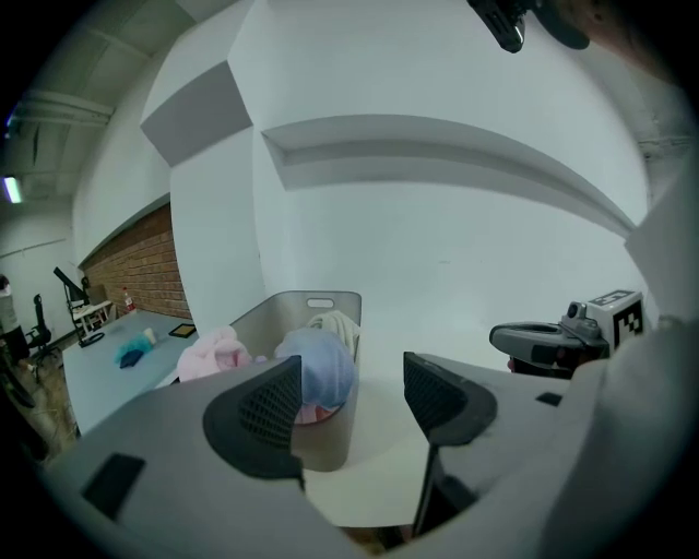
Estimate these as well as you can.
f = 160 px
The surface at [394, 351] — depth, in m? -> It's roughly 0.54 metres from the lens.
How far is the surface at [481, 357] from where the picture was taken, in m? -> 0.47 metres, roughly.
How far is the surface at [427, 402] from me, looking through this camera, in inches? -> Looks like 2 inches.
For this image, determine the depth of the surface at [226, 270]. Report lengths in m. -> It's roughly 0.42 metres from the lens.
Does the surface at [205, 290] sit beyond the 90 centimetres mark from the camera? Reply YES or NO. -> NO
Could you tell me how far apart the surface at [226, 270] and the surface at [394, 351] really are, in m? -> Roughly 0.61 metres.
